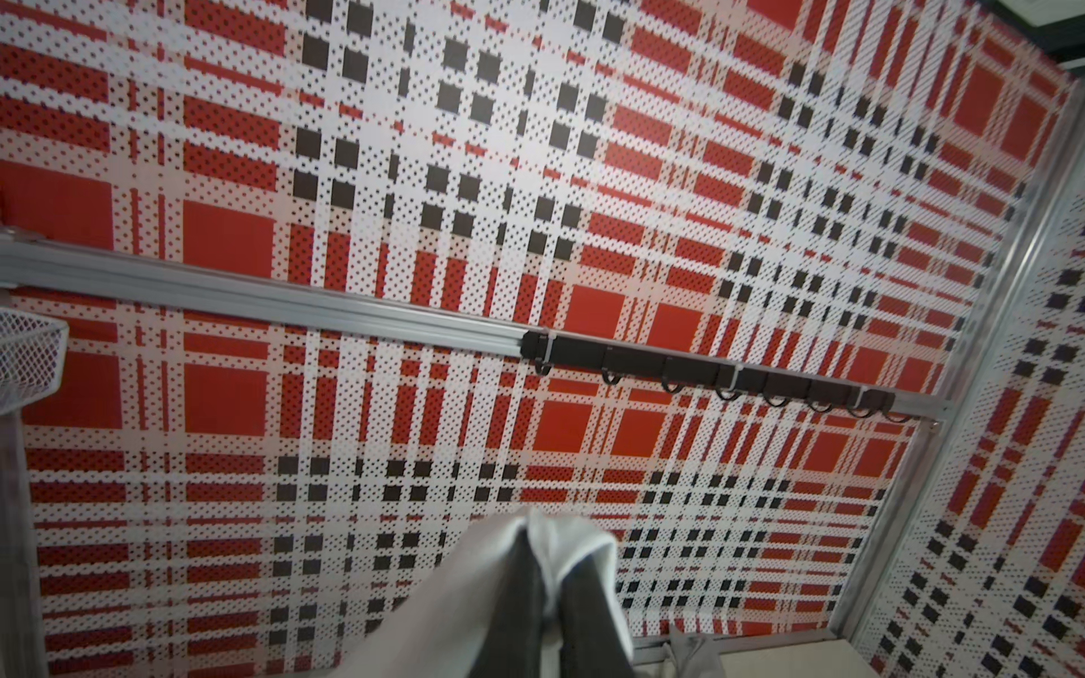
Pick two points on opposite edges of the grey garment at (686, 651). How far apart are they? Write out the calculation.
Physical span ≈ 7.5 cm
Opposite edges: (666, 651), (714, 651)
Span in pixels = 714 - 666 = 48 px
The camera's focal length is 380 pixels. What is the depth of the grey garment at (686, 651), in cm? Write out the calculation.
Depth = focal length · physical span / span in pixels = 380 · 7.5 / 48 = 59.4 cm
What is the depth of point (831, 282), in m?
0.537
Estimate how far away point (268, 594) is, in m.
0.457
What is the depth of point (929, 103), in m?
0.499
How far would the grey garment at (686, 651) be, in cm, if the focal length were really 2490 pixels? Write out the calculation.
Depth = focal length · physical span / span in pixels = 2490 · 7.5 / 48 = 389.1 cm
